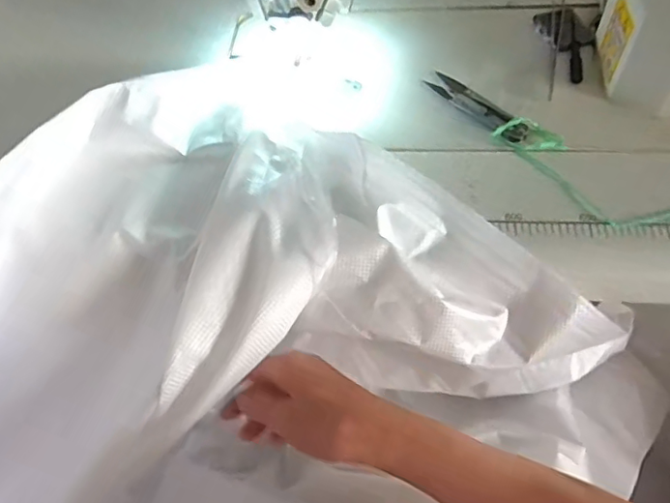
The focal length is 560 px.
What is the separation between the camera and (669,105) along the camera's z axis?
1.354 feet

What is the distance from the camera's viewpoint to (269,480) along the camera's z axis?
1.457 ft

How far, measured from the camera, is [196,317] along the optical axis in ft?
1.17

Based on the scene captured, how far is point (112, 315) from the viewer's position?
0.41 metres

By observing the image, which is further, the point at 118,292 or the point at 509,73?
the point at 509,73

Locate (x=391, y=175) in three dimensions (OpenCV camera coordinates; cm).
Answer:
(3.8, -5.1, 37.4)

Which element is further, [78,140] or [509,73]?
[509,73]

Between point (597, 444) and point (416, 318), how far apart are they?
0.31 meters

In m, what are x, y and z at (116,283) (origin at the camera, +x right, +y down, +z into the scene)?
(-0.159, 0.024, 0.405)

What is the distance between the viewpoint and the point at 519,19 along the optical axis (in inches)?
19.47

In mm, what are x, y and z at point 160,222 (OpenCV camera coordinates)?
(-126, -21, 402)

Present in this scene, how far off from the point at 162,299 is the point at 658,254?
0.34 meters

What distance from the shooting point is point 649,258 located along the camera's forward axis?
0.37 metres

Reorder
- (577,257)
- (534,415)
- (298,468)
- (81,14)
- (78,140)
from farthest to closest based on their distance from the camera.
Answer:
(81,14) → (534,415) → (298,468) → (78,140) → (577,257)

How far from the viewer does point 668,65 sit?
391mm

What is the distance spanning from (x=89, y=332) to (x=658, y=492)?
78.4cm

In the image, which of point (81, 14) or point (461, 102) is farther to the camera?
point (81, 14)

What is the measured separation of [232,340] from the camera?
358 millimetres

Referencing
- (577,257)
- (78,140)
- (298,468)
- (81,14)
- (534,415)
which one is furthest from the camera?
(81,14)

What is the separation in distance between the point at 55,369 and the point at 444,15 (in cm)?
44.9

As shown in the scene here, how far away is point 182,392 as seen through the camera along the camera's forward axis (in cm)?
36.5

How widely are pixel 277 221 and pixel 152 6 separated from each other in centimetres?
47.4

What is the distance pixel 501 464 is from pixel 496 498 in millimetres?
18
